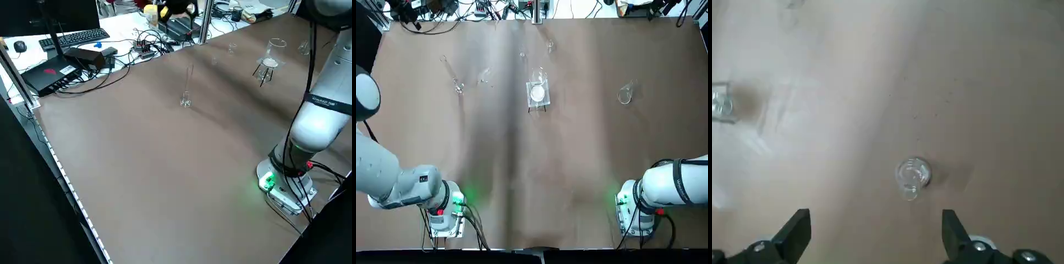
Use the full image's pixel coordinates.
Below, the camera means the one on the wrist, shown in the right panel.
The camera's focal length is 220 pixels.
- Depth reading at the flask located at (x=912, y=178)? In centimetres, please.
- 57.6 cm.
- How far back from the lens is the surface at (x=1058, y=226)? In centimetres, please.
- 53.2 cm.
- Is distance camera to the surface at (x=819, y=144) smaller than 100 cm? Answer yes or no.
- Yes.
